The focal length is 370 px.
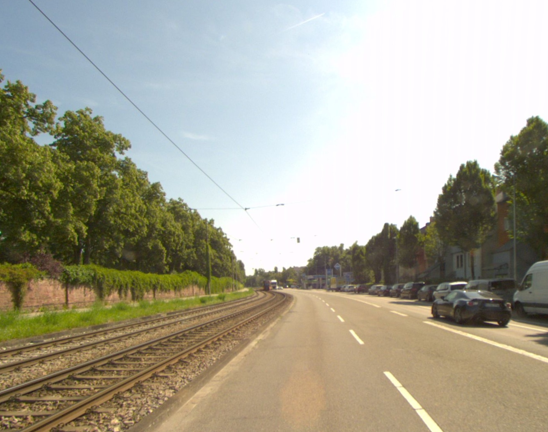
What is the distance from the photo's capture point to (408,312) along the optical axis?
18717 millimetres

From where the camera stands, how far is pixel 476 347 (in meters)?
8.16

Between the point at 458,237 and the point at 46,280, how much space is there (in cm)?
3191

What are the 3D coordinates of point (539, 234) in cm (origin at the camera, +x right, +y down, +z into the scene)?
(1751, 113, 2306)

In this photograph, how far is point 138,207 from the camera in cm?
3707

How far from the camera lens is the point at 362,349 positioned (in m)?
8.76

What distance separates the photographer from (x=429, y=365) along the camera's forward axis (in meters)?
6.61

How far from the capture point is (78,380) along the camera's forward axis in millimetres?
6973

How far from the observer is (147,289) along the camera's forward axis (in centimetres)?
3758

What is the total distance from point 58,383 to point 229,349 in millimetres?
3921

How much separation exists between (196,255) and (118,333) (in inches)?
1825

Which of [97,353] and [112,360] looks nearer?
[112,360]

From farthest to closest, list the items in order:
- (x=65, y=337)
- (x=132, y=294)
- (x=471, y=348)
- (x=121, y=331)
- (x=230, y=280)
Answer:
(x=230, y=280)
(x=132, y=294)
(x=121, y=331)
(x=65, y=337)
(x=471, y=348)

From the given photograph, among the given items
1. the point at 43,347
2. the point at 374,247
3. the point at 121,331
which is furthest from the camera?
the point at 374,247

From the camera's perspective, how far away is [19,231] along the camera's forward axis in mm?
23133

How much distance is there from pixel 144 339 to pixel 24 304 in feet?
42.4

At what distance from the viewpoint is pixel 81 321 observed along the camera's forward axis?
568 inches

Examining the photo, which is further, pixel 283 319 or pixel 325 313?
pixel 325 313

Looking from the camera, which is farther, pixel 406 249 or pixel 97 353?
pixel 406 249

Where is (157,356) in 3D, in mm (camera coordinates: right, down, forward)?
(-2895, 3545, 9225)

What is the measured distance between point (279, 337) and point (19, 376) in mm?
6656

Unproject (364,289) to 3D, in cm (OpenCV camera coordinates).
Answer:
(1631, 1305, 6393)

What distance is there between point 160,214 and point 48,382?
43205 mm
